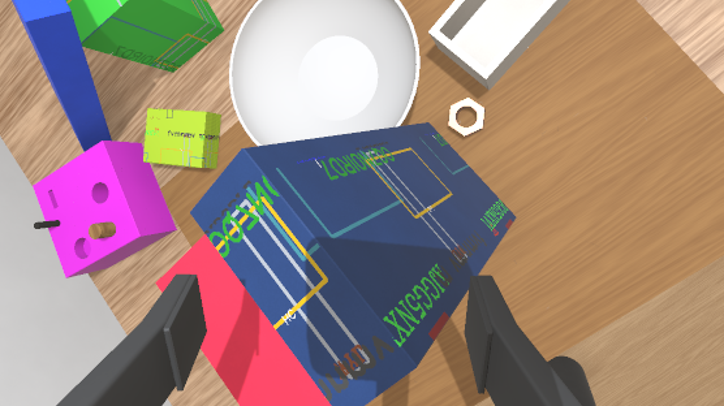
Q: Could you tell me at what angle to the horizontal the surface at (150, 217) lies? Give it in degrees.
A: 90
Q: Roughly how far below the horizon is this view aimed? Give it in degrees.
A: 72
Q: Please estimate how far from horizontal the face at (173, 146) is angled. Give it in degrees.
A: 0
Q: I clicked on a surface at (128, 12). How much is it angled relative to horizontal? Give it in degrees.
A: 90
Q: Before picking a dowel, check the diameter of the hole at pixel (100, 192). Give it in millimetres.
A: 19
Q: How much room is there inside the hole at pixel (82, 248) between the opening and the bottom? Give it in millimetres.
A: 10
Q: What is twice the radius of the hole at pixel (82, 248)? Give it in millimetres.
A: 19
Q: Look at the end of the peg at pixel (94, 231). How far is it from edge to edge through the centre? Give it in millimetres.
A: 13
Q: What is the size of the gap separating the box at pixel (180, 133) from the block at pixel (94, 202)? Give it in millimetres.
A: 12
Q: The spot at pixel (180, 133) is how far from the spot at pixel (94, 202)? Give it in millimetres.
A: 97
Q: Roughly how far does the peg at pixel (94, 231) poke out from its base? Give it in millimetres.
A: 16
